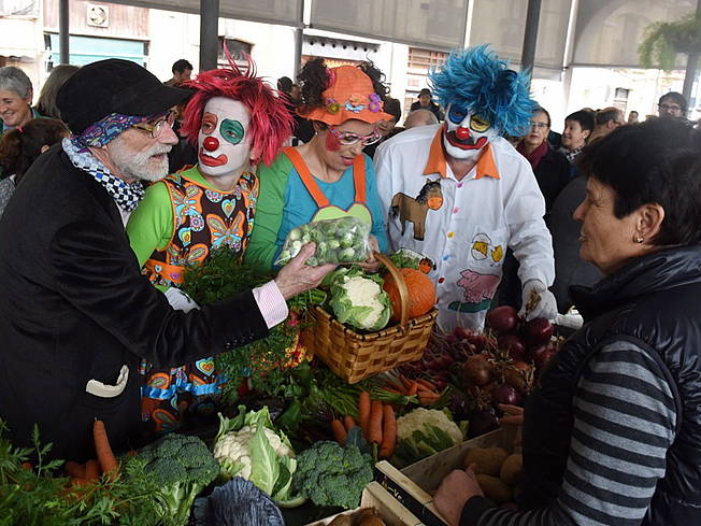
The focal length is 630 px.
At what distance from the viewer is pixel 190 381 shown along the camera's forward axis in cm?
222

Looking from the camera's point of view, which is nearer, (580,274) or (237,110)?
(237,110)

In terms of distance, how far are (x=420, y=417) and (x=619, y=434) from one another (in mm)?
967

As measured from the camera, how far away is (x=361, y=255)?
2107 millimetres

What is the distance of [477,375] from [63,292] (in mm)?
1379

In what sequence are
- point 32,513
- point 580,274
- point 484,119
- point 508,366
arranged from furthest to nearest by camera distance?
point 580,274 → point 484,119 → point 508,366 → point 32,513

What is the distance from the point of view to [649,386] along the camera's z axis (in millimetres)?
1049

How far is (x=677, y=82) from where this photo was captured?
1656cm

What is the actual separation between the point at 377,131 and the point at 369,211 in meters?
0.34

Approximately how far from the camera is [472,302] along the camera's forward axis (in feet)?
10.1

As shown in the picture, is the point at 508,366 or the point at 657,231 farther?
the point at 508,366

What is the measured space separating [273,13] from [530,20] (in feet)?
11.3

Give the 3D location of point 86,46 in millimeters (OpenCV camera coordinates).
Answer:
(-4596, -3763, 10953)

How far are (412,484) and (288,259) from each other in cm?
86

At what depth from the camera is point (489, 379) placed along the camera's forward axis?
7.39ft

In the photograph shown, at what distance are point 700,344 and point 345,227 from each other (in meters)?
1.22

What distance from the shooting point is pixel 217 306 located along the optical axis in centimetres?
178

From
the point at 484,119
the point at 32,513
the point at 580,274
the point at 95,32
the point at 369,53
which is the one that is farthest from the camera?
the point at 369,53

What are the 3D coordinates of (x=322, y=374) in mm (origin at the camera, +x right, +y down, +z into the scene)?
(-100, 393, 2211)

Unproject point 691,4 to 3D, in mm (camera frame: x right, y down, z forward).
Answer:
(5271, -3984, 9711)

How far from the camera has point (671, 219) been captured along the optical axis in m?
1.16

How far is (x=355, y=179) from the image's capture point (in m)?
2.65

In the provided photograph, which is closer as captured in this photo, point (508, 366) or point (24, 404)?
point (24, 404)
